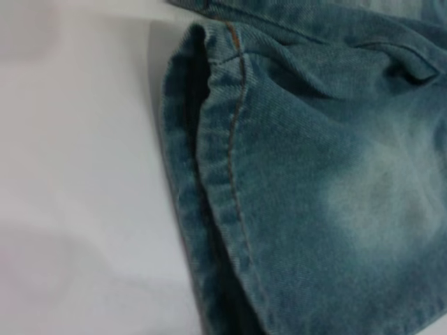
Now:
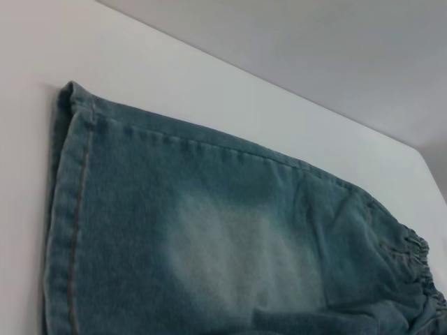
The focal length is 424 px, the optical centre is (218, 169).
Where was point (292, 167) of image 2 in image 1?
out of view
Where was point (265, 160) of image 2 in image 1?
out of view
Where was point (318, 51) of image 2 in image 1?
out of view
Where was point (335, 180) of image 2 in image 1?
out of view
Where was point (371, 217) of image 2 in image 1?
out of view
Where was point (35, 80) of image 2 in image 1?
out of view
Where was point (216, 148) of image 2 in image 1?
out of view
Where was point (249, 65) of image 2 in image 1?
out of view
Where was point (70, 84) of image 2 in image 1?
out of view
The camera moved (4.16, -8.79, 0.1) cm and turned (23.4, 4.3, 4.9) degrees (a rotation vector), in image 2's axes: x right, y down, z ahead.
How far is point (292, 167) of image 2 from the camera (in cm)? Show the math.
Match in image 1: out of view, so can't triangulate
Depth by eye ≈ 43.6 cm
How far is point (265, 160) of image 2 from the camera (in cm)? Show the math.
Match in image 1: out of view, so can't triangulate
Depth by eye ≈ 40.7 cm
